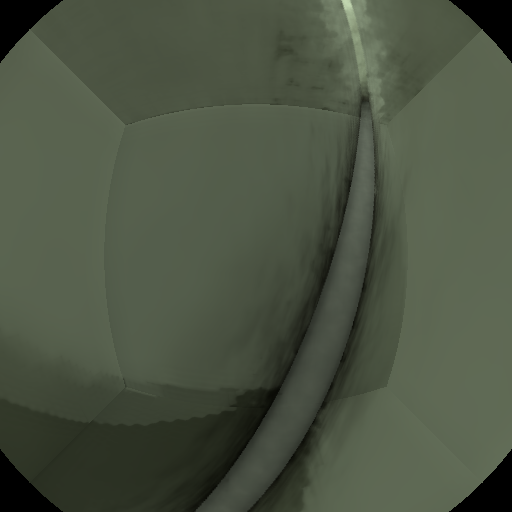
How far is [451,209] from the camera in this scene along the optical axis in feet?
0.15

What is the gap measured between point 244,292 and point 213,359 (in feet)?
0.16

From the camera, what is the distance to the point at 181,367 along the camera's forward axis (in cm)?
8.3

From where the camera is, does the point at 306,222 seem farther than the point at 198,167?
Yes

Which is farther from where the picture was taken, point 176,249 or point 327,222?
point 327,222

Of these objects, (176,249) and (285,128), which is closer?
(176,249)

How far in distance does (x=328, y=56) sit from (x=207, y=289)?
42.0 cm

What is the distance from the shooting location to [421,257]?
7.9 centimetres

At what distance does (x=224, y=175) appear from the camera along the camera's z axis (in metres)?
0.08

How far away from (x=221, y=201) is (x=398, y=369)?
118mm

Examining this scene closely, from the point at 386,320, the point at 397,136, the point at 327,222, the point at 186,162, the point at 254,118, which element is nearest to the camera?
the point at 186,162

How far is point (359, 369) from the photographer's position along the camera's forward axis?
0.482 ft

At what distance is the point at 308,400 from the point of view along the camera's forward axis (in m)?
0.32

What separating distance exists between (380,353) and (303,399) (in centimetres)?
32.7

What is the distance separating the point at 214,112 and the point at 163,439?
0.18 m

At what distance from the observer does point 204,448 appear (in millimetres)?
121

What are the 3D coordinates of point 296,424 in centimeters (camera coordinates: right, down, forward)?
(8.6, 35.8, 29.4)

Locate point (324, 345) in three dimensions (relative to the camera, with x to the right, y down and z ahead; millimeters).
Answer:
(156, 204, 389)

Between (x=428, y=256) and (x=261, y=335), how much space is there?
148 millimetres

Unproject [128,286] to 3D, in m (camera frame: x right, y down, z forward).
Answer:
(-0.043, 0.010, 0.054)

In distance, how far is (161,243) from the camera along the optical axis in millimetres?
63

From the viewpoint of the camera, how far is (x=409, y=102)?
8.7cm

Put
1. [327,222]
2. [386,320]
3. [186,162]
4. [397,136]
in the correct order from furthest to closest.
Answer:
[327,222] → [397,136] → [386,320] → [186,162]
